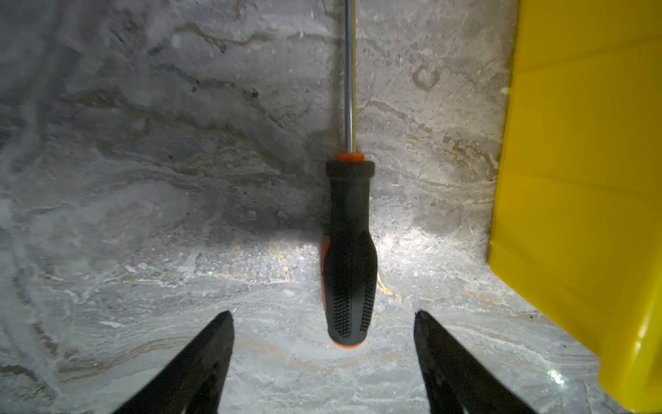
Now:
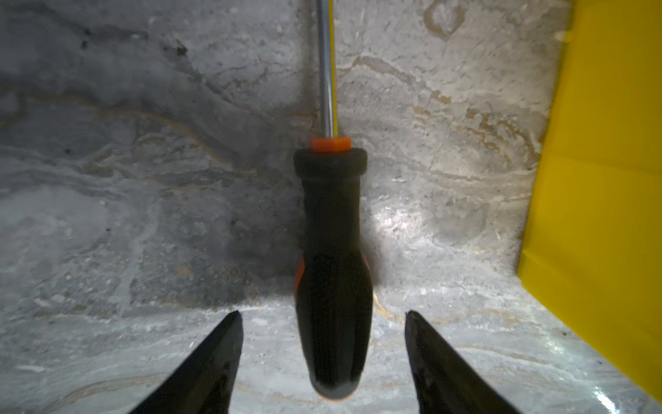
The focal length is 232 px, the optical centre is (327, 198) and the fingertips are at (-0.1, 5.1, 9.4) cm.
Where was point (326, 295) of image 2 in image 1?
[346, 259]
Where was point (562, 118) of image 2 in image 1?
[510, 145]
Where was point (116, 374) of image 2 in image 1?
[173, 333]
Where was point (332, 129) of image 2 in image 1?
[352, 146]
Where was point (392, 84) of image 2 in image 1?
[391, 119]
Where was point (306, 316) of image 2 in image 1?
[329, 278]
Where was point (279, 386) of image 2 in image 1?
[299, 352]
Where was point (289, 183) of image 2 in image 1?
[318, 184]
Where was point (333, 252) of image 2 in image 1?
[352, 228]
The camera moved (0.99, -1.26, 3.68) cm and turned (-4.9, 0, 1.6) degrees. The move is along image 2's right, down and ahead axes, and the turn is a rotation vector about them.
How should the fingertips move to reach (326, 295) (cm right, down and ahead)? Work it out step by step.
Same point in image 1: (346, 259)
Lens distortion: small
Corrected for the turn = (346, 259) rotated by (4.9, 0, -1.6) degrees = (347, 238)
Disparity in y = 238 − 295 = -57 px
Pixels from centre = 238 − 198 = 40 px
Depth = (focal length × move down − pixels from centre × move ahead) / disparity = (232 × (-1.26) − 40 × 3.68) / (-57) = (-292.32 − 147.2) / (-57) = -439.52 / (-57) = 7.7 cm
Right of the camera ≈ 0.0 cm
Down from the camera ≈ 3.0 cm
From the fingertips = (right, down, depth) − fingertips = (0.0, 3.0, 7.7) − (-0.1, 5.1, 9.4) = (0.1, -2.1, -1.7) cm
Between the fingers? no
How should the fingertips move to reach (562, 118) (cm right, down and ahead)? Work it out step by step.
Same point in image 1: (510, 145)
Lens distortion: small
Corrected for the turn = (510, 145) rotated by (4.9, 0, -1.6) degrees = (513, 118)
Disparity in x = 513 − 562 = -49 px
Pixels from centre = 513 − 327 = 186 px
Depth = (focal length × move right − pixels from centre × move ahead) / disparity = (232 × 0.99 − 186 × 3.68) / (-49) = (229.68 − 684.48) / (-49) = -454.8 / (-49) = 9.3 cm
Right of the camera ≈ 9.4 cm
Down from the camera ≈ -3.0 cm
From the fingertips = (right, down, depth) − fingertips = (9.4, -3.0, 9.3) − (-0.1, 5.1, 9.4) = (9.5, -8.1, -0.1) cm
Between the fingers? no
